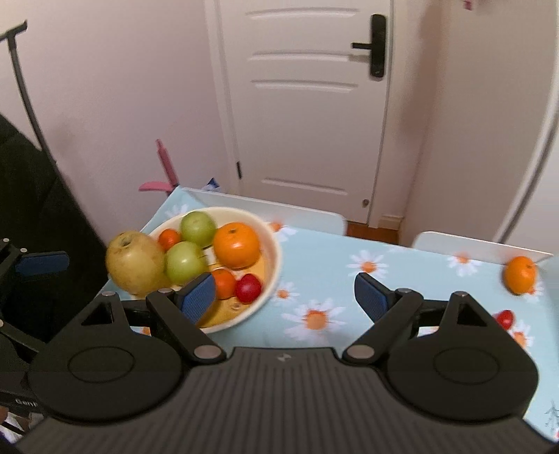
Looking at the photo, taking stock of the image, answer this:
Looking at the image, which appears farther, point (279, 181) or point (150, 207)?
point (279, 181)

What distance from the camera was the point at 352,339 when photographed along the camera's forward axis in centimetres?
25.8

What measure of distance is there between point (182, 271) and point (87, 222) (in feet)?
1.299

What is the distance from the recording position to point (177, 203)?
39.7cm

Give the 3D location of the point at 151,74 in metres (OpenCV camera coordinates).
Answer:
(-0.493, -0.526, 0.793)

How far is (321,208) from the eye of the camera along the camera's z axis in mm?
1507

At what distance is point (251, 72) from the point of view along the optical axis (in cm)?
110.5

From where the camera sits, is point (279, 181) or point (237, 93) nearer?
point (237, 93)

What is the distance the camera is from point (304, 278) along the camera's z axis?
12.87 inches

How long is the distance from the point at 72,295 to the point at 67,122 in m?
0.477

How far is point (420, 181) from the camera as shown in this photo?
105.3 cm

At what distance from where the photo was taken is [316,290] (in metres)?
0.312

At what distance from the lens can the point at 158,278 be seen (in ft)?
0.863

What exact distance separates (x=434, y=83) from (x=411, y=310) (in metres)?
1.135

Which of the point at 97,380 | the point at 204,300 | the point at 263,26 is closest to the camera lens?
the point at 97,380

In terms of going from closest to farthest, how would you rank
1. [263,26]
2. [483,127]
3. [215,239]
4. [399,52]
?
[215,239] < [483,127] < [399,52] < [263,26]

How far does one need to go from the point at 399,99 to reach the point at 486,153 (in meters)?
0.664

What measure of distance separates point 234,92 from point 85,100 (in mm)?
780

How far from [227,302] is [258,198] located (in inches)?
52.71

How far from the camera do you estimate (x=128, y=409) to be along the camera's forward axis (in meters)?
0.033

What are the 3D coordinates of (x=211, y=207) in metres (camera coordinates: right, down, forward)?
(-0.117, -0.011, 0.421)

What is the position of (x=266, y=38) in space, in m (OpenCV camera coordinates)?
(-0.073, -0.789, 0.978)

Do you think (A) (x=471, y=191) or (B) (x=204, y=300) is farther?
(A) (x=471, y=191)
